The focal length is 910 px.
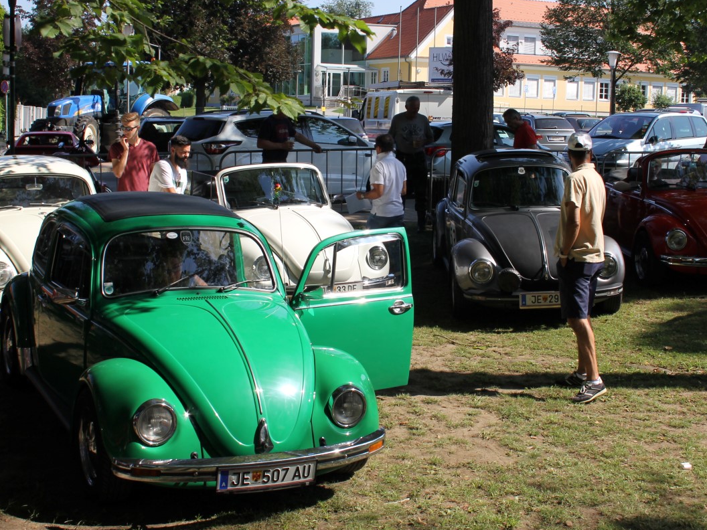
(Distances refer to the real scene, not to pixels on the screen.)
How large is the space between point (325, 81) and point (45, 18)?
5980 cm

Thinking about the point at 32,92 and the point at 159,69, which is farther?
the point at 32,92

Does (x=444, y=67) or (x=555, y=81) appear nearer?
(x=444, y=67)

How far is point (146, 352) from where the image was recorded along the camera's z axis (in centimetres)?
518

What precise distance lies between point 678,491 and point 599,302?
448 cm

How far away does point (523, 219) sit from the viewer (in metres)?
9.92

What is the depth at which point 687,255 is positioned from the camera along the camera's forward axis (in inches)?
417

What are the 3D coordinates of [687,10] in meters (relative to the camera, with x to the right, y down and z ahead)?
(6.74, -5.15, 18.02)

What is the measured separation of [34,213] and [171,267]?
4.43 meters

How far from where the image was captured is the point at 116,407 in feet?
15.9

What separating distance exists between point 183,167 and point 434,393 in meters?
4.63

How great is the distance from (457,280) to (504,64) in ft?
147

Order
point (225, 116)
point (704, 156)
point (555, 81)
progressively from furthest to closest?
point (555, 81) → point (225, 116) → point (704, 156)

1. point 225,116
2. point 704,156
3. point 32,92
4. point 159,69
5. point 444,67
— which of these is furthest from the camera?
point 32,92

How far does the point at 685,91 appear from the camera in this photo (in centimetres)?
6566

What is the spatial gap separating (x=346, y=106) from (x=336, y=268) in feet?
6.15

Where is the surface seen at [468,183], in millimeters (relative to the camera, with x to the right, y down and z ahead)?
(1365, -975, 10713)

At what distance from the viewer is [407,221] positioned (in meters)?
16.8

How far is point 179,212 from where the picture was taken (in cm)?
612

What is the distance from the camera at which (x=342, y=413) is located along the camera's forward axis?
5.20 metres

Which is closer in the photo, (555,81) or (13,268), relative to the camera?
(13,268)

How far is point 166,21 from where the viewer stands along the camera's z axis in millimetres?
8935

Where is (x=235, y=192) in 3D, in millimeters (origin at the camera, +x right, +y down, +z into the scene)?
(-1337, -824, 10285)
